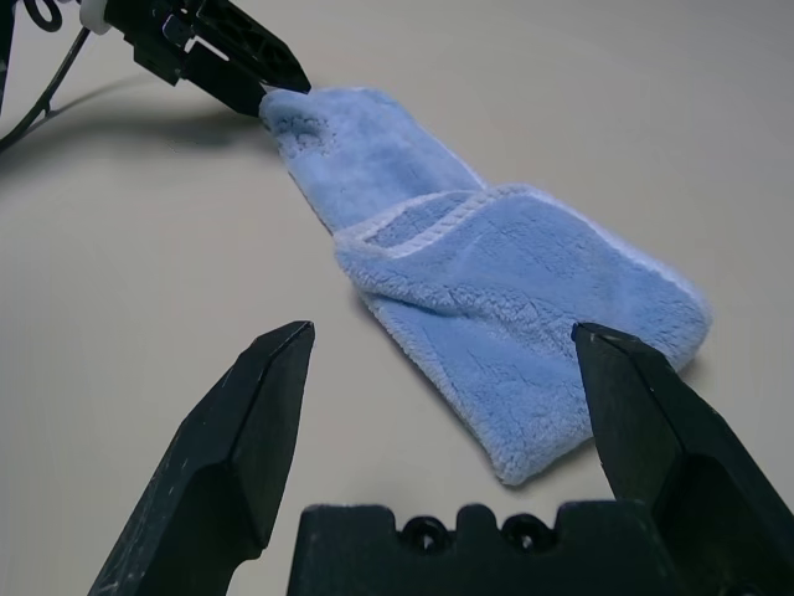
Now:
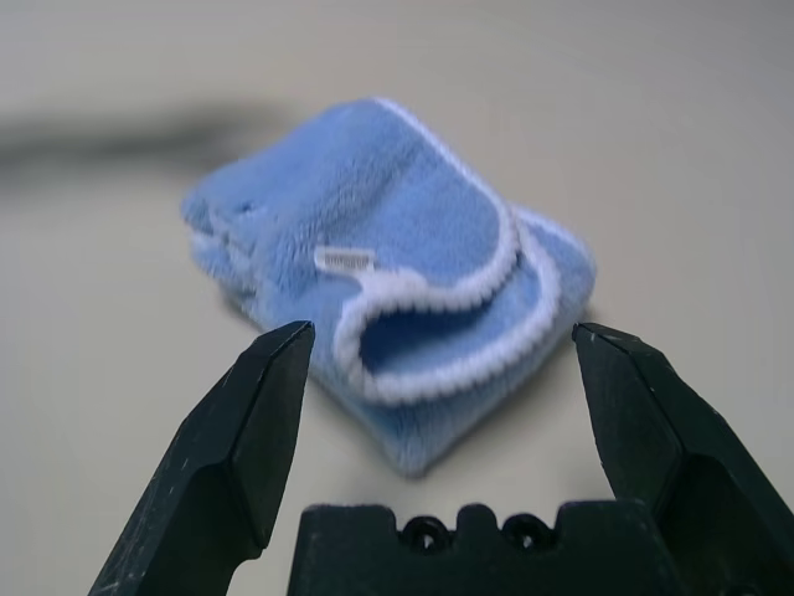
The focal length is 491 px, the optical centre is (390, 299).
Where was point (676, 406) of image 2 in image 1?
on the gripper
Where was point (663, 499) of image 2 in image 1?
on the gripper
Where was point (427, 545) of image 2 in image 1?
on the gripper
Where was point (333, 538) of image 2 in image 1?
on the gripper
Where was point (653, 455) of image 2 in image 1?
on the gripper
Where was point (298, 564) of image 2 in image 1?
on the gripper
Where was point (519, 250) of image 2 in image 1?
moved
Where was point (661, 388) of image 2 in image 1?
on the gripper
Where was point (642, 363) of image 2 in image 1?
on the gripper
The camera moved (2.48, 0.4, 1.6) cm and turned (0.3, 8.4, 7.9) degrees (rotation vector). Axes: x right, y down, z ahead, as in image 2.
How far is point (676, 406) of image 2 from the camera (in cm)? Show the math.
Same point in image 1: it moves with the camera, so can't triangulate
Depth by eye ~ 8.3 cm
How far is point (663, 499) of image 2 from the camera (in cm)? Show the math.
Same point in image 1: it moves with the camera, so can't triangulate
Depth by eye ~ 8.0 cm
